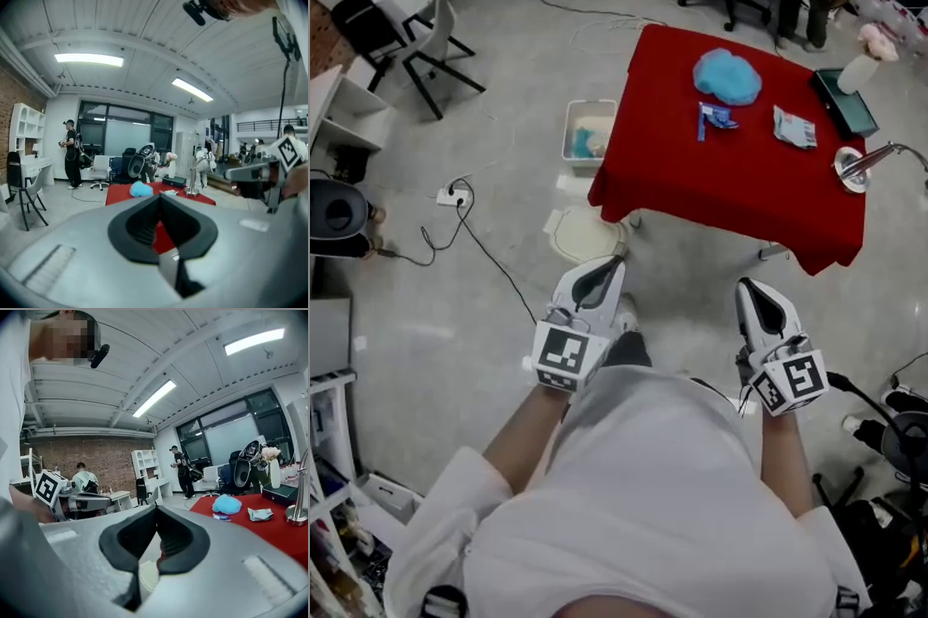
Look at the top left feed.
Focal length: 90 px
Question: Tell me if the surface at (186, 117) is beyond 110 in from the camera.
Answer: yes

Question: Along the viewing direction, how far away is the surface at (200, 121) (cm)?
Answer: 409 cm

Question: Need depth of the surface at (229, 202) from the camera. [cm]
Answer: 168 cm

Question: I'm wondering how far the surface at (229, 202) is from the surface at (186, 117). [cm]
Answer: 350 cm

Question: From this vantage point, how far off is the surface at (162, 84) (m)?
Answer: 2.01 m

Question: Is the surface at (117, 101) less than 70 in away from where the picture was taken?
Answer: no

